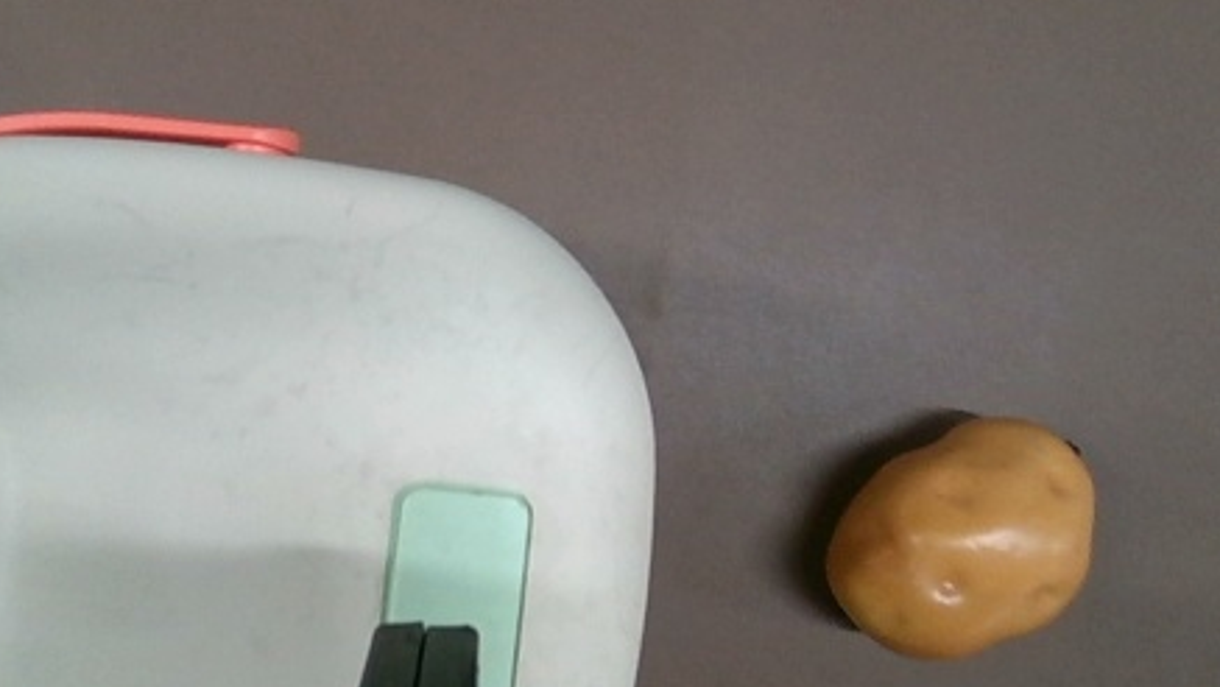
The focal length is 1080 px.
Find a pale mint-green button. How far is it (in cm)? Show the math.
Location: (456, 571)
Endpoints: (387, 597), (520, 611)
Size in the image = sqrt((520 - 387)^2 + (611 - 597)^2) = 134 px
True size: about 2.5 cm
Depth = focal length * true size / size in the image = 1080 * 2.5 / 134 = 20.1 cm
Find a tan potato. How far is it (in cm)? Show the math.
Location: (958, 551)
Endpoints: (840, 605), (1090, 480)
Size in the image = sqrt((1090 - 840)^2 + (605 - 480)^2) = 280 px
True size: about 8.8 cm
Depth = focal length * true size / size in the image = 1080 * 8.8 / 280 = 33.9 cm
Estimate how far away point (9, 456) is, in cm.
19.8
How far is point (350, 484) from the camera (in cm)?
19.8
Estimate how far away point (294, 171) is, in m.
0.22
